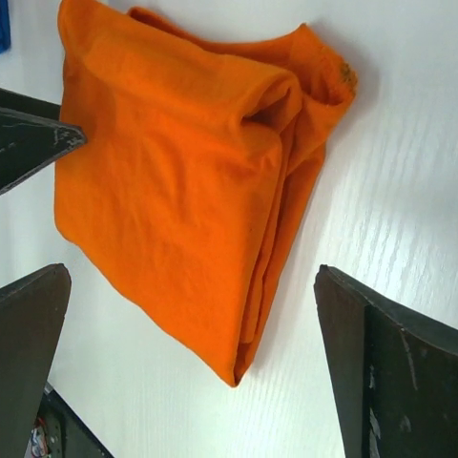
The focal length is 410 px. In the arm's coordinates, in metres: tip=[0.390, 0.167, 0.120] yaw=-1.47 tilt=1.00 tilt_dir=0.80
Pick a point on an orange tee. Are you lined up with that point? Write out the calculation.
Orange tee: at (208, 116)
Going straight down, the gripper lands at: (328, 235)
Error right in the image ≈ -0.039 m
Error up in the image ≈ 0.061 m
Image right, in the arm's axes = (cos(yaw), sin(yaw)) = (cos(-1.47), sin(-1.47)) = (0.101, -0.995)
Image up, in the arm's axes = (-sin(yaw), cos(yaw)) = (0.995, 0.101)
Move = error right * image right + error up * image up = -0.039 * (0.101, -0.995) + 0.061 * (0.995, 0.101) = (0.057, 0.045) m
New position = tip + move = (0.390, 0.167) + (0.057, 0.045) = (0.447, 0.212) m
Length of the move = sqrt(0.057^2 + 0.045^2) = 0.073 m
Lined up (within 0.02 m)? 0.073 >= 0.02, so no
